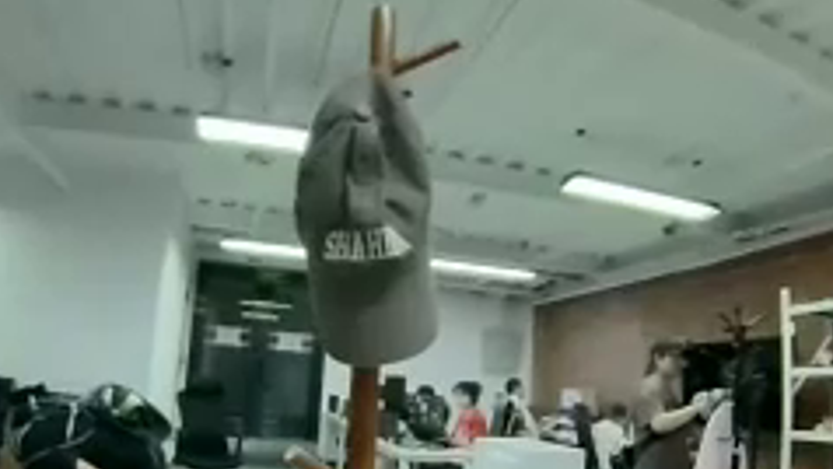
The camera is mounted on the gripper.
1. How long is the cap @ <369, 222> at its longest point, in meters?
about 0.262 m
2. The cap @ <369, 222> — how wide is it in reality, in meters?
about 0.113 m
